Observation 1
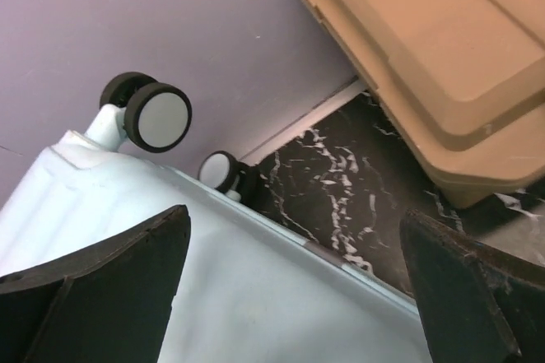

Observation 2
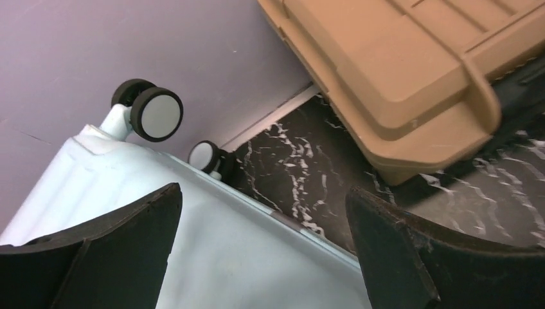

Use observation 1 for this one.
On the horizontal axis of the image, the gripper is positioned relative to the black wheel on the right.
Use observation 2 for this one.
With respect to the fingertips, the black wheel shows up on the left side of the frame.
